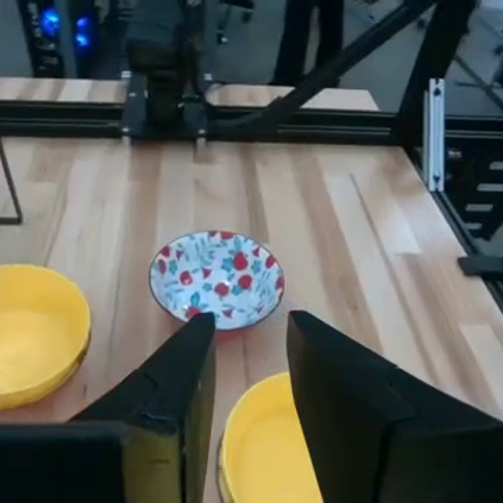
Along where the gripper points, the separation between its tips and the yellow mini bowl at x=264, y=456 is 15.4 centimeters.
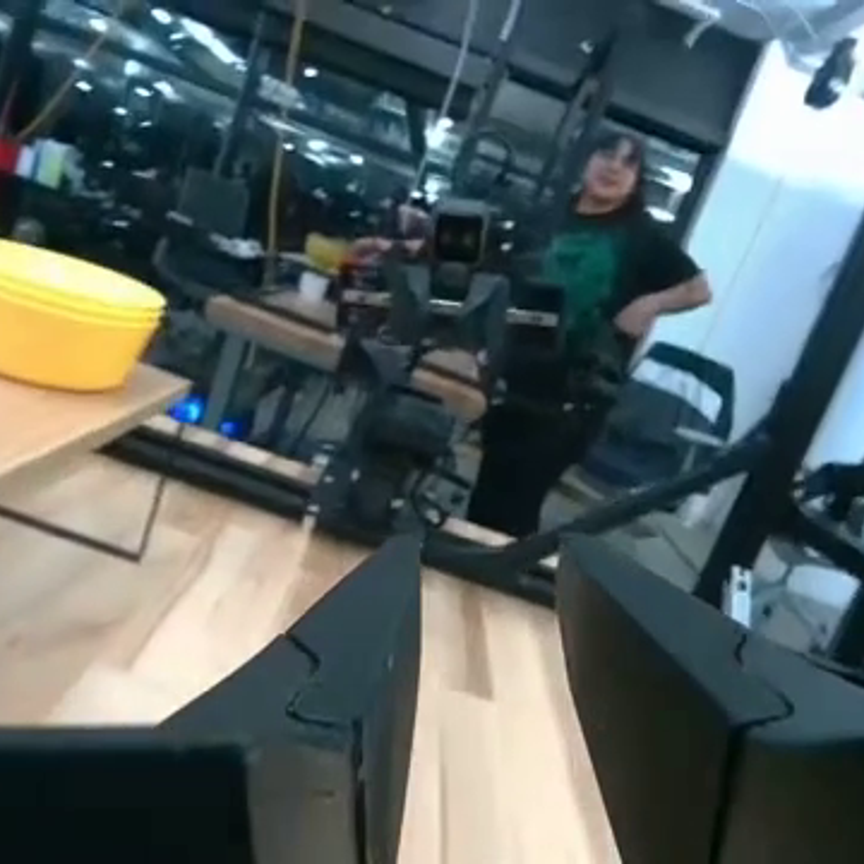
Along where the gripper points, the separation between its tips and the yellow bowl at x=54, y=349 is 32.0 centimeters.
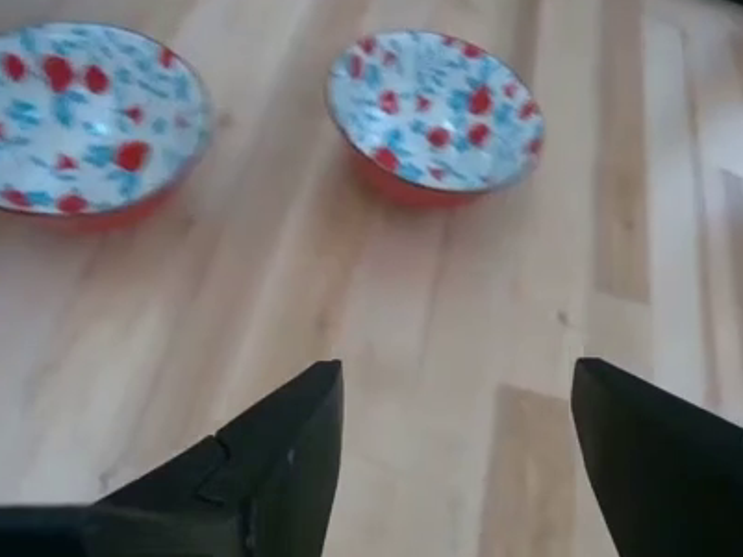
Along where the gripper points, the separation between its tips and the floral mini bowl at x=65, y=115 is 23.2 centimeters.
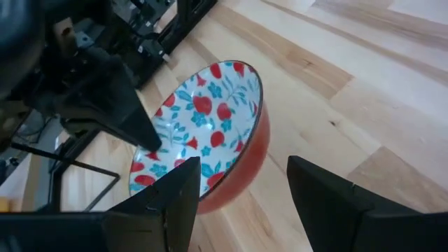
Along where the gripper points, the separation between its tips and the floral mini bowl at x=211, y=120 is 8.8 centimeters.
